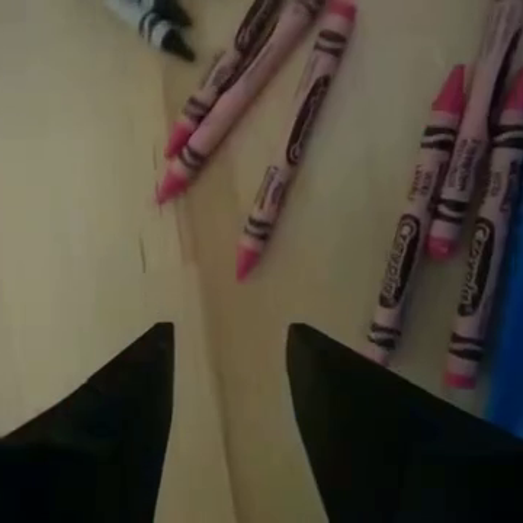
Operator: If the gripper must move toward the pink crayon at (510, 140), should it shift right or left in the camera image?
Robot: right
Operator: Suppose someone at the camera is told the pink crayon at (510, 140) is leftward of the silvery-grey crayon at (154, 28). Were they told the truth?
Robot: no
